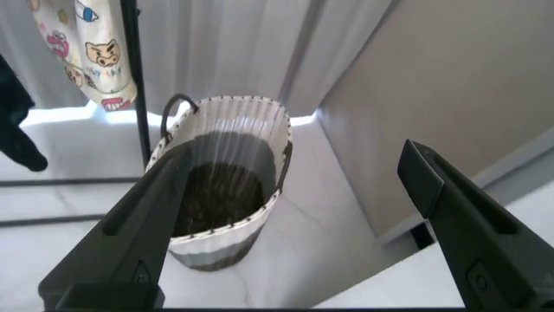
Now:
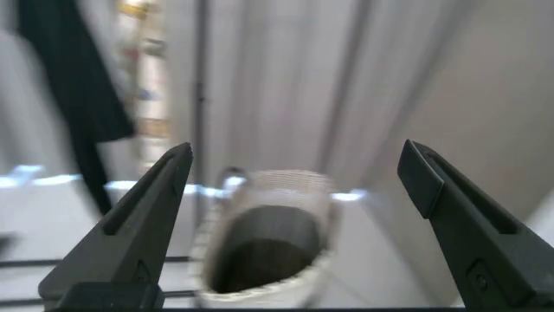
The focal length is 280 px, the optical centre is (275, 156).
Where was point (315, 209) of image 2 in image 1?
[271, 136]
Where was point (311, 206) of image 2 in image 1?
[266, 133]
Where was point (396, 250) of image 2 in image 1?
[344, 173]
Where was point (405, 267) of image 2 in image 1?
[349, 188]
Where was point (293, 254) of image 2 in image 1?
[248, 178]
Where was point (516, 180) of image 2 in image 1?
[464, 123]
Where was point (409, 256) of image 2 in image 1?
[354, 179]
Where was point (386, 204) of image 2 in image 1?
[342, 128]
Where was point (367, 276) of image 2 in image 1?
[314, 197]
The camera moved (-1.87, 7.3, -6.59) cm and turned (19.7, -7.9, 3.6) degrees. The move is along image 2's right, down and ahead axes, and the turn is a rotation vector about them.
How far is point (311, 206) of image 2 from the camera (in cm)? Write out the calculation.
Match in image 1: (266, 133)
Lens distortion: small
Without the rotation = (266, 133) rotated by (-19.7, 7.9, -3.6) degrees = (307, 231)
Shift in y = 231 - 206 = 25 px
Pixels from centre = 231 - 156 = 75 px
Depth = (focal length · move down - pixels from centre · move ahead) / shift = (280 · 7.3 - 75 · (-6.59)) / 25 = (2044 - (-494.25)) / 25 = 2538.25 / 25 = 101.5 cm
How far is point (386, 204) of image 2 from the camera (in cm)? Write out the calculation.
Match in image 1: (342, 128)
Lens distortion: small
Without the rotation = (342, 128) rotated by (-19.7, 7.9, -3.6) degrees = (388, 221)
Shift in y = 221 - 204 = 17 px
Pixels from centre = 221 - 156 = 65 px
Depth = (focal length · move down - pixels from centre · move ahead) / shift = (280 · 7.3 - 65 · (-6.59)) / 17 = (2044 - (-428.35)) / 17 = 2472.35 / 17 = 145.4 cm
